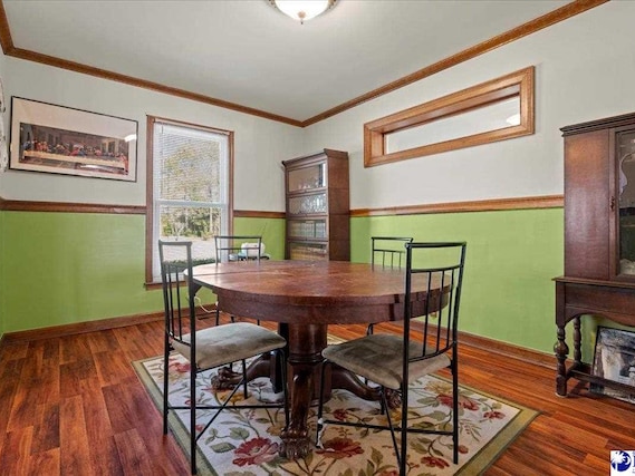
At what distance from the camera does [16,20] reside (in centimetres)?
261

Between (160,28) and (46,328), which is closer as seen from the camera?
(160,28)

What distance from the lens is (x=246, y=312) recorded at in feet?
4.67

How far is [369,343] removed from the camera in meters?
1.61

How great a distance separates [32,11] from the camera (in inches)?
98.5

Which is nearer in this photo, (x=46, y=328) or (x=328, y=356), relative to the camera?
(x=328, y=356)

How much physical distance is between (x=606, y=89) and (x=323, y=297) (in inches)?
93.4

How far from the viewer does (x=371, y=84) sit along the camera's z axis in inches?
142

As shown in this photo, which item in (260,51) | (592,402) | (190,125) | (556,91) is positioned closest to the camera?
(592,402)

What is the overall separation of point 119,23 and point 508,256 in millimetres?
3423

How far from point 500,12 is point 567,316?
82.1 inches

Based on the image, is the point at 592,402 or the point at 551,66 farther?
the point at 551,66

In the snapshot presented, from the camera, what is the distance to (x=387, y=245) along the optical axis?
3623 mm

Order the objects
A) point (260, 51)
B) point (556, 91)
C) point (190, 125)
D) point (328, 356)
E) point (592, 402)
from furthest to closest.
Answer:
point (190, 125) → point (260, 51) → point (556, 91) → point (592, 402) → point (328, 356)

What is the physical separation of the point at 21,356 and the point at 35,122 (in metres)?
1.96

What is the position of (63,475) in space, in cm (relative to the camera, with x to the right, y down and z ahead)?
(-100, 94, 141)

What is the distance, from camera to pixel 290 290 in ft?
4.63

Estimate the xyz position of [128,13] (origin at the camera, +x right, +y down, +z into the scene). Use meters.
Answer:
(-1.33, -1.58, 2.49)

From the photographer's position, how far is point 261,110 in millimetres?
4442

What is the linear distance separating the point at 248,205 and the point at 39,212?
79.9 inches

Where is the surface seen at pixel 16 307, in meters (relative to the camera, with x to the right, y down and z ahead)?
(-2.56, 0.59, 3.04)

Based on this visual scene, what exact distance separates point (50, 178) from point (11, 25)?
1.19 metres

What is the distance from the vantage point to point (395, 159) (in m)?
3.54
